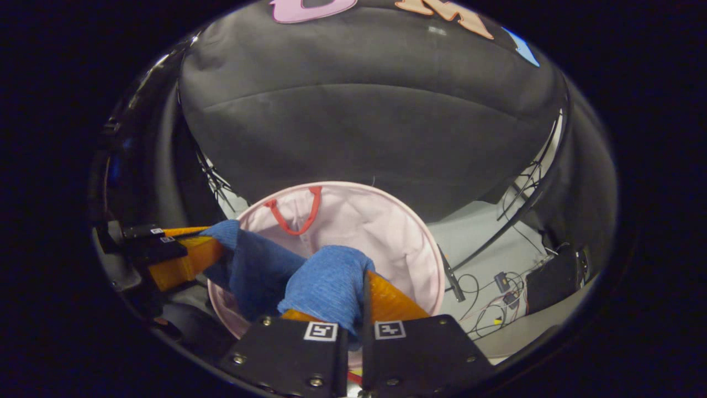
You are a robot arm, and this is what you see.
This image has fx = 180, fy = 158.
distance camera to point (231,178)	22 inches.
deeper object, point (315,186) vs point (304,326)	Point (315,186).
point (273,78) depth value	13 inches.
